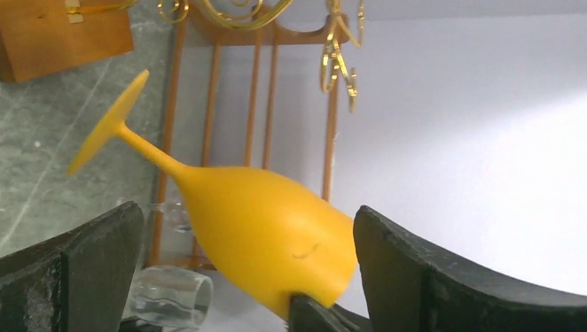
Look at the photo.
1. How far back from the lens is pixel (28, 38)? Answer in a sentence.
The distance between the camera and pixel (28, 38) comes out to 0.359 meters.
2. Along the viewing direction, how far away is pixel (64, 111)? Answer in a sentence.
The distance between the camera and pixel (64, 111) comes out to 0.437 meters.
3. What's the distance to pixel (46, 119) from the camera position? Tell me briefly.
Measured from the camera, pixel (46, 119) is 0.412 meters away.
4. Checking: how far is pixel (11, 258) from my camera right now? Tell me briefly.
Along the camera's viewing axis, pixel (11, 258) is 0.083 meters out.
5. So is pixel (108, 163) further from the camera than 0.3 meters, would you say?
yes
6. how far apart pixel (457, 54) and pixel (11, 258)
Answer in a sentence.
Measured point to point, pixel (457, 54) and pixel (11, 258) are 0.968 meters apart.
7. Pixel (542, 23) to pixel (46, 119), how far? Answer in a sentence.
Measured point to point, pixel (542, 23) and pixel (46, 119) are 0.994 meters apart.
8. What's the spatial distance between pixel (64, 111) and pixel (28, 38)? Tell me briefly.
The distance of pixel (64, 111) from pixel (28, 38) is about 0.101 meters.
